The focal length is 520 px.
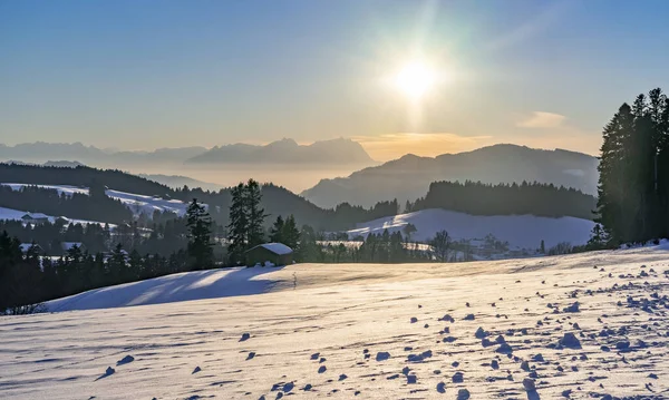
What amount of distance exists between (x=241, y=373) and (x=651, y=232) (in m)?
50.2

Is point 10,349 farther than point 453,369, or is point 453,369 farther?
point 10,349

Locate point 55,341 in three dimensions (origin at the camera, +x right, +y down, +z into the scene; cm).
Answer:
(-705, 357, 1316)

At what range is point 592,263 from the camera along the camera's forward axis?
30.2m

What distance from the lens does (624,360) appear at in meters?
7.84

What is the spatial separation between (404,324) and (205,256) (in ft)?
200

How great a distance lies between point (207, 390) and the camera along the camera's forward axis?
8508mm

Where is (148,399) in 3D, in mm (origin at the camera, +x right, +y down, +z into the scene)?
(-2923, 3143, 8211)

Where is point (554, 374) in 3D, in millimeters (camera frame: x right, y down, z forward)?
(3151, 2505, 7461)

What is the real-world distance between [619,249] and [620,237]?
13.5 m

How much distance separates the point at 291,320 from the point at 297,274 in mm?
35250

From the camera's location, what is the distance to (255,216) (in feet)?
237

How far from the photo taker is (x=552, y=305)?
1309 cm

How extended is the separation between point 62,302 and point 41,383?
148ft

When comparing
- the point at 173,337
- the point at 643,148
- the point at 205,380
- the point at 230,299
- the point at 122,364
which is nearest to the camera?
the point at 205,380

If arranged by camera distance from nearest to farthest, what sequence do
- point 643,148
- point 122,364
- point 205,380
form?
point 205,380 < point 122,364 < point 643,148

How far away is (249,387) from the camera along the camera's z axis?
27.9 ft

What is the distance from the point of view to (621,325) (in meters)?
10.0

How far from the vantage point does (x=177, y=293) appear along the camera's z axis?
47.6 metres

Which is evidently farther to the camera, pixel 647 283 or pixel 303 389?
pixel 647 283

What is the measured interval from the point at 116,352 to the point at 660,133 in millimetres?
52846

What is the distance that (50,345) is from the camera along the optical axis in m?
12.6

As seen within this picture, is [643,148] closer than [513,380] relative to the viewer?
No
